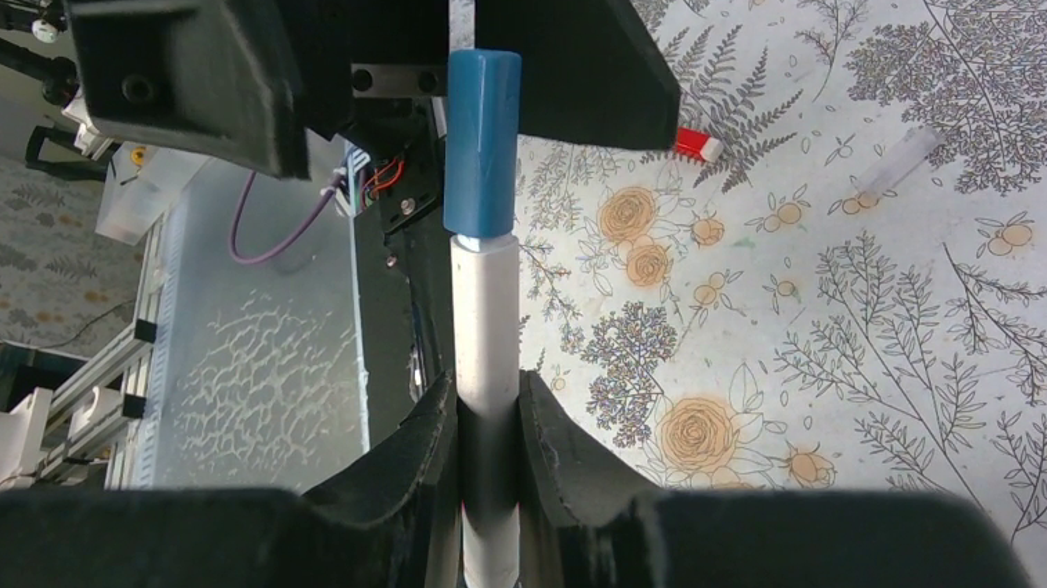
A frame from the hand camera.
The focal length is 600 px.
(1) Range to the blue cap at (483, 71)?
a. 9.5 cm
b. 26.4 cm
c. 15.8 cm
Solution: a
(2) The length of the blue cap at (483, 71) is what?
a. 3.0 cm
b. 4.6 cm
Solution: a
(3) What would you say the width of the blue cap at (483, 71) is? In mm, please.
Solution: 12 mm
